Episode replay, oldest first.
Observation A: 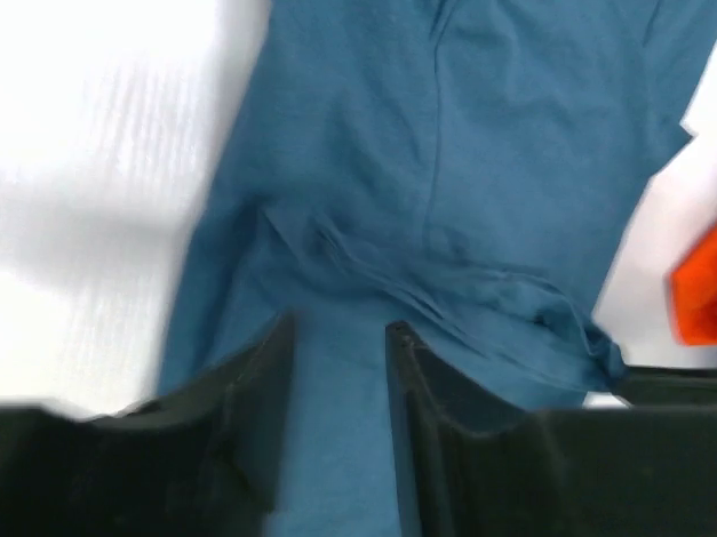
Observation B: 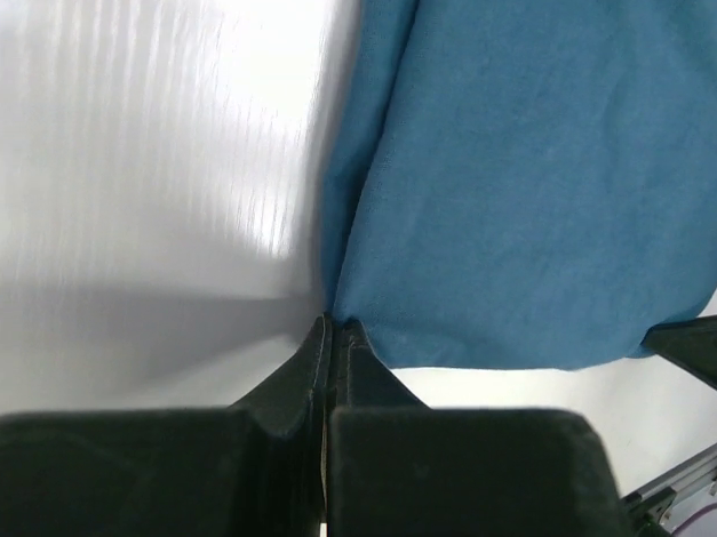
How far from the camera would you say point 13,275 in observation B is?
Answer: 10.4cm.
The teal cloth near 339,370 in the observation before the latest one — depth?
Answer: 21.1cm.
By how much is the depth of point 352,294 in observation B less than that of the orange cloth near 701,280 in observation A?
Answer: 21.2cm.
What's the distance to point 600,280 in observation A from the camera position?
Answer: 30.0cm.
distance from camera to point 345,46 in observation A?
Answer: 17.3cm.
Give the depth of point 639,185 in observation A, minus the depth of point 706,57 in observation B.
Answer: 9.1cm.
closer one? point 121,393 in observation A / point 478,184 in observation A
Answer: Point 121,393 in observation A.
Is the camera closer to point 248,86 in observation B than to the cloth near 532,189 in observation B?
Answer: Yes.
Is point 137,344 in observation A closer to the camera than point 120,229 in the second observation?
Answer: No.
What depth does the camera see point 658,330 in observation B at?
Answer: 27.3cm.
